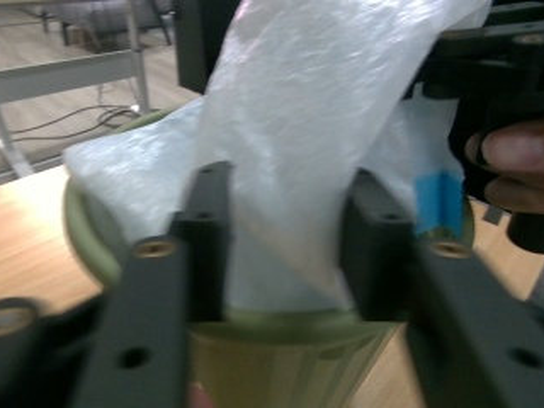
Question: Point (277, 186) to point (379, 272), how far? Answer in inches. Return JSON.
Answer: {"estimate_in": 1.9}

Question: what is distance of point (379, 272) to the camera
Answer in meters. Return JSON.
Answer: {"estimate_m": 0.084}

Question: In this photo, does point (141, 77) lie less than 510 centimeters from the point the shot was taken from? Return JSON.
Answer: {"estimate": true}

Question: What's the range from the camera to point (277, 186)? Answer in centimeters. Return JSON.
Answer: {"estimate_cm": 12.2}

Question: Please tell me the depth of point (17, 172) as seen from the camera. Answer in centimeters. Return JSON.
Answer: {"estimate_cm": 156.9}

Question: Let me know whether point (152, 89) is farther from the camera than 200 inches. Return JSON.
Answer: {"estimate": false}

